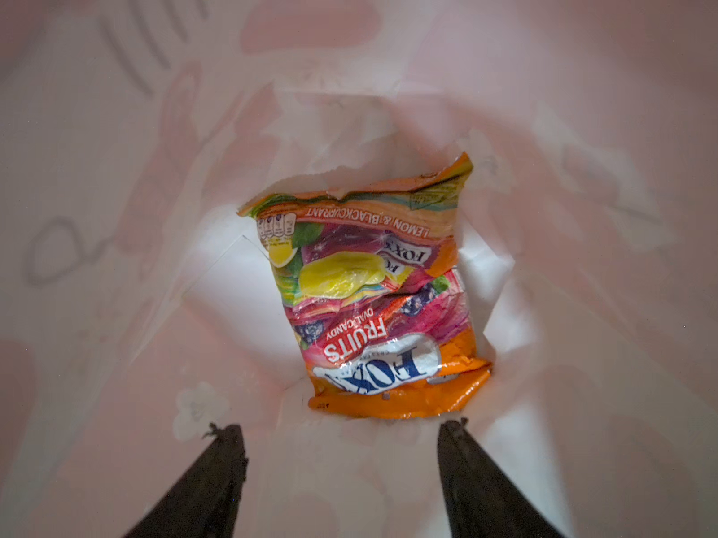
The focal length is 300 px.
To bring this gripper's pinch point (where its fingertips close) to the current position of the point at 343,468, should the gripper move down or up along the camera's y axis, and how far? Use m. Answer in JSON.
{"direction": "down", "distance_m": 0.093}

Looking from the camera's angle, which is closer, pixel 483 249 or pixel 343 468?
pixel 483 249

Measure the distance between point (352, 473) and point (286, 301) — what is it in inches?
5.29

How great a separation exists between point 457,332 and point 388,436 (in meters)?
0.088

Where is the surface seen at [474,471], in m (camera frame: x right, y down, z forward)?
(0.027, 0.045, 0.073)

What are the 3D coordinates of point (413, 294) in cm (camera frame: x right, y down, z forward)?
(3.3, 1.4, 18.8)

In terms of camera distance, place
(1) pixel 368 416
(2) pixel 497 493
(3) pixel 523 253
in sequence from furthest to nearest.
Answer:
(1) pixel 368 416, (3) pixel 523 253, (2) pixel 497 493

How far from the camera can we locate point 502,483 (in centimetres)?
6.9

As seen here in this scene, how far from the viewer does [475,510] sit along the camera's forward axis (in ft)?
0.241

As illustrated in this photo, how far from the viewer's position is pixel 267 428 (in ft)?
0.852

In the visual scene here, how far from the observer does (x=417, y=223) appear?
0.183 metres

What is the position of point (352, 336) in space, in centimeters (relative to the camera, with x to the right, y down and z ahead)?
(-0.5, 4.2, 19.9)

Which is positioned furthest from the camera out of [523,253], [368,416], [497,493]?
[368,416]

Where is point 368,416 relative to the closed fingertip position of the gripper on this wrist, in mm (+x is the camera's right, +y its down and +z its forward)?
(12, 51, 127)

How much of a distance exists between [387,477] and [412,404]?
5.6cm

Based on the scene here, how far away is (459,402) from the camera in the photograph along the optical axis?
0.199 metres

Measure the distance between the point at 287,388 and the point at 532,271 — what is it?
0.201m

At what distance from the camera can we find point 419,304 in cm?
18.9

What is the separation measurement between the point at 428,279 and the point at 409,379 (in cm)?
6.4

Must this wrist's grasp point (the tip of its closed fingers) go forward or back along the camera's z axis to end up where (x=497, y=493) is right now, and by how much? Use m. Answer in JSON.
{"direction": "back", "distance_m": 0.028}

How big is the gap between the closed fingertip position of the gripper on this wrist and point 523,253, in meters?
0.154

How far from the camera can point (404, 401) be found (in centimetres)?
21.0

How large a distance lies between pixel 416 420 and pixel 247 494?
0.552ft

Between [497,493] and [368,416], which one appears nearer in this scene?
[497,493]

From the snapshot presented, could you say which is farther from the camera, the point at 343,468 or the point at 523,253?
the point at 343,468

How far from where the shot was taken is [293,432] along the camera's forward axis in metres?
0.250

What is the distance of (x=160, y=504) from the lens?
6.2 cm
